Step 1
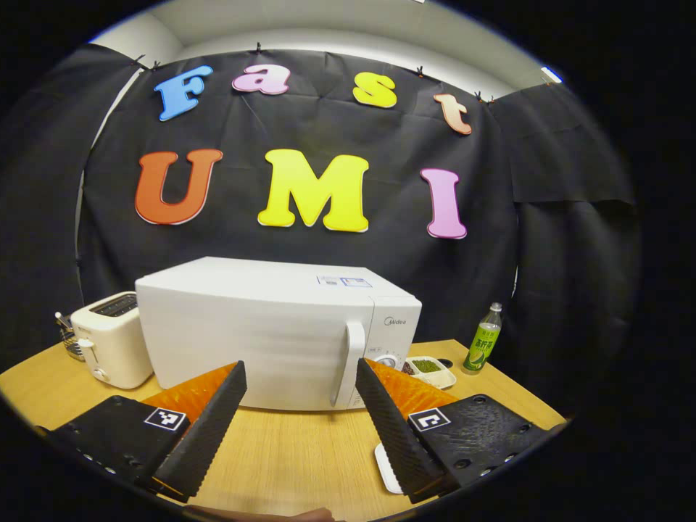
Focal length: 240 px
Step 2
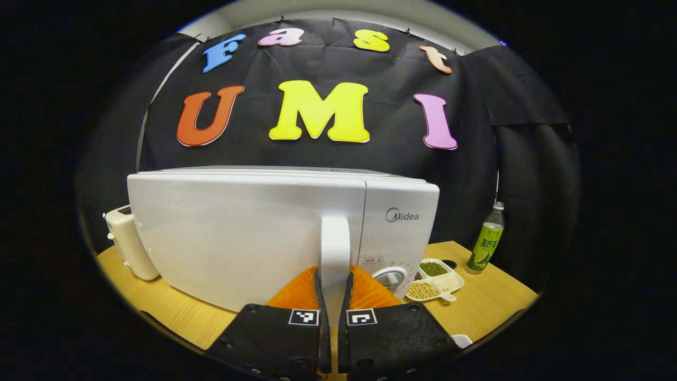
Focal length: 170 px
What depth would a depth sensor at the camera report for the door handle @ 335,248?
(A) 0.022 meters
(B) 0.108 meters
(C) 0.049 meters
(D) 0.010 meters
B
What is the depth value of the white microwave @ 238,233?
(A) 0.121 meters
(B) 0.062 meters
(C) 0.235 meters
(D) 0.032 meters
A
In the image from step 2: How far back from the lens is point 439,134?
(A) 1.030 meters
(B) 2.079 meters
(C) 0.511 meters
C
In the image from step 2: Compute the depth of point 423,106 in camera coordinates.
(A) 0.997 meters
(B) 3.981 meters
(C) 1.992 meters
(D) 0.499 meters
D
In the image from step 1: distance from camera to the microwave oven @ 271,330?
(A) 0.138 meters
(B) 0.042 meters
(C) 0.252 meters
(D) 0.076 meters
C
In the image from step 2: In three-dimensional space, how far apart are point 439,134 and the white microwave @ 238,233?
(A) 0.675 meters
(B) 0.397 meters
A
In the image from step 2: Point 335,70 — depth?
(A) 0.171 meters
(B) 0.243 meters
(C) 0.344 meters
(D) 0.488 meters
D
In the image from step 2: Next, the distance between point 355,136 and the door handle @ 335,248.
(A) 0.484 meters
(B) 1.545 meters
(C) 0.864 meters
A
